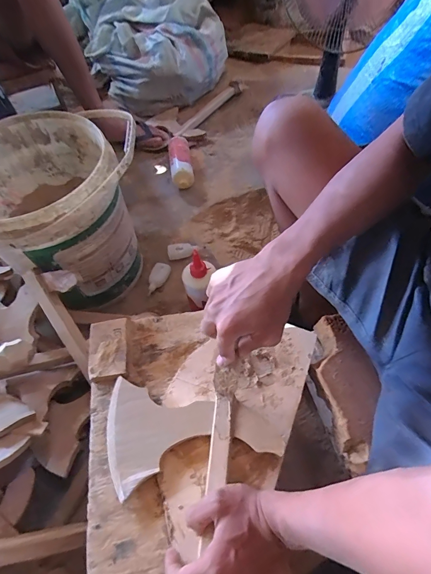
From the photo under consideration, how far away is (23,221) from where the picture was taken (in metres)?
0.503

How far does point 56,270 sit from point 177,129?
0.780 m

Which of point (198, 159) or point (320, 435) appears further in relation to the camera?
point (198, 159)

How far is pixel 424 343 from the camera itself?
16.07 inches

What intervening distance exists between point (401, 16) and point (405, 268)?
0.458m

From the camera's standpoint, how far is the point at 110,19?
1162 millimetres

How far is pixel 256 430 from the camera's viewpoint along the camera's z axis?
16.63 inches

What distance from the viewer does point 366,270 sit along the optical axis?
1.518ft

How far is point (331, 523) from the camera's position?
26.9 centimetres

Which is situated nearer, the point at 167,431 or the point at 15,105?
the point at 167,431

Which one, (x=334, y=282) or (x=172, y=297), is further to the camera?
(x=172, y=297)

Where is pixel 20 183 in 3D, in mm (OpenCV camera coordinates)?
(-420, -223, 707)

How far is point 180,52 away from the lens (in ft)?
3.719

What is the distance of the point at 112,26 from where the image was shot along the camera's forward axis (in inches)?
45.49

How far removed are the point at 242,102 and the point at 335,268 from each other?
102.6 centimetres

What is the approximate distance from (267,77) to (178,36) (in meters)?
0.371

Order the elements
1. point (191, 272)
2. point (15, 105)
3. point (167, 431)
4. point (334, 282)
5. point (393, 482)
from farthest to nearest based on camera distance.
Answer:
point (15, 105) → point (191, 272) → point (334, 282) → point (167, 431) → point (393, 482)

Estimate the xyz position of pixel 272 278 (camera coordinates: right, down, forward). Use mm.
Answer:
(61, -9, 353)

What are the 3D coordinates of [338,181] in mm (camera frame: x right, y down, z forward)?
(145, -124, 386)

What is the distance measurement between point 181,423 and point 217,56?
128.3 centimetres

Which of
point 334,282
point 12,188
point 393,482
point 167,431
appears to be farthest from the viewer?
point 12,188

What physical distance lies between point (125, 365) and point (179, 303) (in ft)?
0.994

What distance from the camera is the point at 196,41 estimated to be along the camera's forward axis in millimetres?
1150
